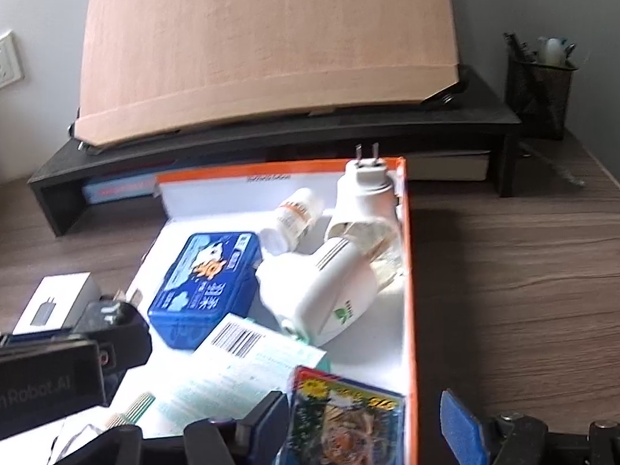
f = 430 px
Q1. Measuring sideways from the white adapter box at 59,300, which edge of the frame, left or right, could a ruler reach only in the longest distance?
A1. right

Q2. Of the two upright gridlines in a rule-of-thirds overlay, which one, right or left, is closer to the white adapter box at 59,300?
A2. left

